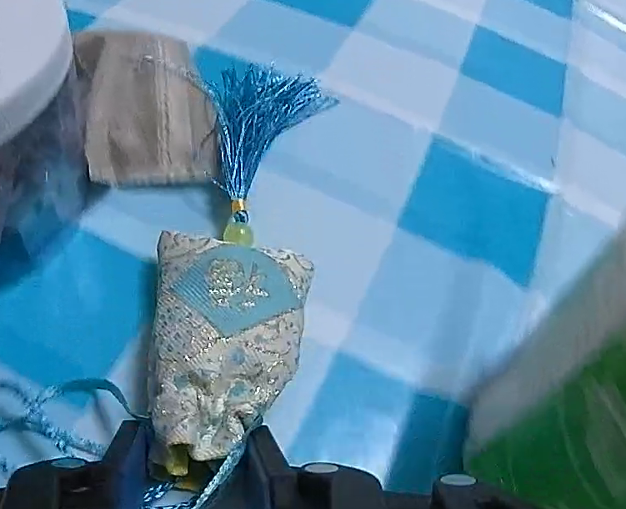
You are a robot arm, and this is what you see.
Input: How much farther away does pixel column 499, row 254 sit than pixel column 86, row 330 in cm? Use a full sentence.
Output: The difference in camera distance, pixel column 499, row 254 minus pixel column 86, row 330, is 4.8 centimeters.
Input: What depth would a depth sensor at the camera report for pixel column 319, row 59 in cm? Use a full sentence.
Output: Pixel column 319, row 59 has a depth from the camera of 28.0 centimeters.
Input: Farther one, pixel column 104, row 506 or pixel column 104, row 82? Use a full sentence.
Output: Of pixel column 104, row 506 and pixel column 104, row 82, the more distant from the viewpoint is pixel column 104, row 82.
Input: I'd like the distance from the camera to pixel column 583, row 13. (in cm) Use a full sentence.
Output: The distance from the camera to pixel column 583, row 13 is 37.0 centimeters.
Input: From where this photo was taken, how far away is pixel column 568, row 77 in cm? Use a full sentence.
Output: From the lens, pixel column 568, row 77 is about 31.5 centimeters away.
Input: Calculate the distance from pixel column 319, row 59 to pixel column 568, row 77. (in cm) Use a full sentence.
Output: Pixel column 568, row 77 lies at a distance from pixel column 319, row 59 of about 14.4 centimeters.
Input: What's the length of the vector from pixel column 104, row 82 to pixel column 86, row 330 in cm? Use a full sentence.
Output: The segment joining pixel column 104, row 82 and pixel column 86, row 330 has a length of 9.2 centimeters.
